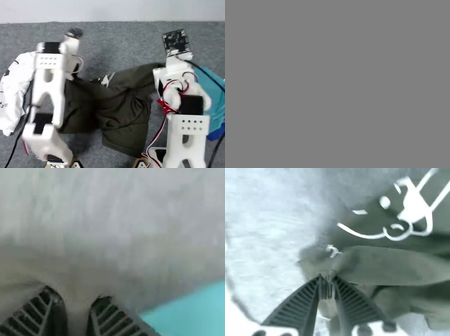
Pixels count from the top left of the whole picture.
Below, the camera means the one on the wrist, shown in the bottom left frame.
Quick one: depth of point <62, 190>? Measure in inches.
14 inches
Depth to point <19, 210>, please. Measure in inches.
13 inches
For point <86, 333> and point <174, 258>, which is farther from the camera?
point <174, 258>
hey which is further back, point <162, 266> or point <224, 176>
point <224, 176>
How far is point <53, 220> from me, looking through this camera? Measure in inches.
13 inches
Please estimate how far point <224, 176> lies from point <86, 333>. Measure in inches.
13 inches
Roughly how far is point <53, 220> from point <174, 258> in the actual scene? Measure in inches.
5 inches
